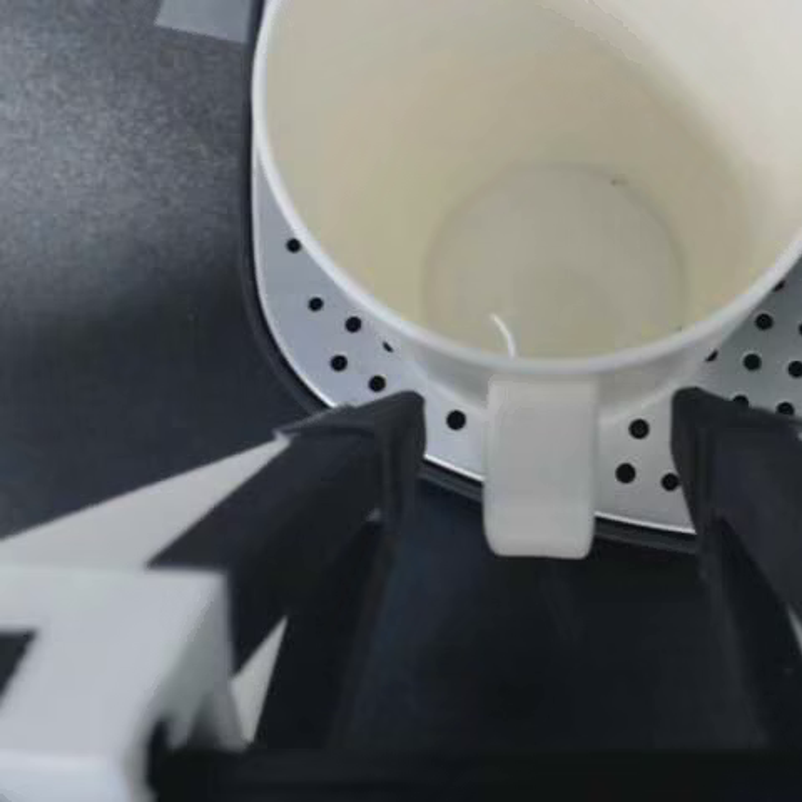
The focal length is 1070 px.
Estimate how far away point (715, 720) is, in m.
0.24
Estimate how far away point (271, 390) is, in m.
0.25
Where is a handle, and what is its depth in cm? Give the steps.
Pixel: (538, 468)
Edges: (483, 465), (593, 469)
Apparent span = sqrt((593 - 483)**2 + (469 - 465)**2) = 110 px
Real span ~ 1.5 cm
Depth = focal length * real span / apparent span = 1070 * 1.5 / 110 = 14.6 cm
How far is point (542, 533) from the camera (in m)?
0.15
